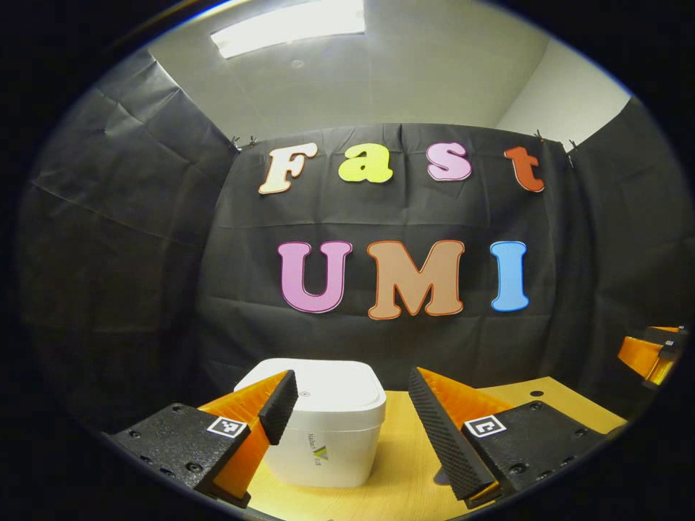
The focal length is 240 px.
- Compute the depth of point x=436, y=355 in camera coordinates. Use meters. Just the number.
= 0.700
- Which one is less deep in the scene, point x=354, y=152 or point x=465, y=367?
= point x=465, y=367
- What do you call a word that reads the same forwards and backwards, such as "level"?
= A palindrome
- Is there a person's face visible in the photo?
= No, there isn't.
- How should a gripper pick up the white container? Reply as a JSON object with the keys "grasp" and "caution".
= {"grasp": "Hold it firmly by opposite sides of its body and keep it upright", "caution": "Avoid lifting it by the top alone, in case that is a loose lid"}
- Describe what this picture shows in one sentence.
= A fisheye view shows a gripper's two black and orange fingers in front of a white container on a light wooden surface, with colourful letters spelling "Fast UMI" on a black cloth backdrop.
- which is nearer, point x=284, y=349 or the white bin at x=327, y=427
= white bin at x=327, y=427
